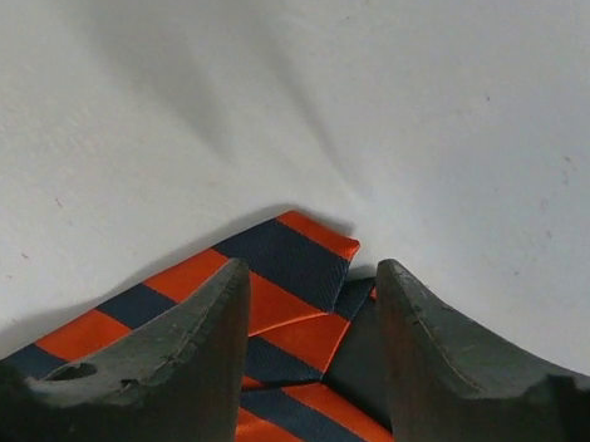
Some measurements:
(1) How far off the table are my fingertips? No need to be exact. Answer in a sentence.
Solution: The tips are 26 millimetres up.
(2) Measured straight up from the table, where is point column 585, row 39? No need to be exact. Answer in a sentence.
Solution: It's 0 millimetres up.
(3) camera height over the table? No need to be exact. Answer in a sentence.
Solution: The camera is at 156 millimetres.
